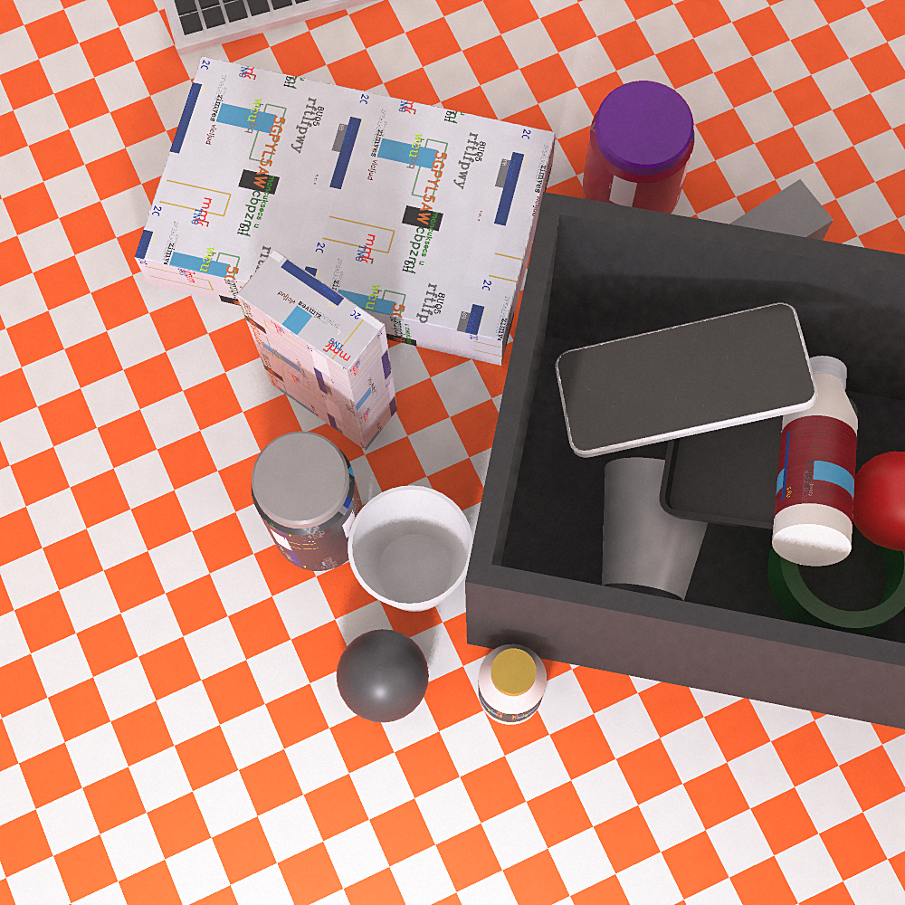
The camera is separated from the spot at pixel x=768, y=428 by 41.3 inches.
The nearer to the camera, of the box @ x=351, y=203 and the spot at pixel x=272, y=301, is the spot at pixel x=272, y=301.
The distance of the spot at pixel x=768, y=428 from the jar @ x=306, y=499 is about 12.5 inches.
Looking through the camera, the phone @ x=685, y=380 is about 39.1 inches away.
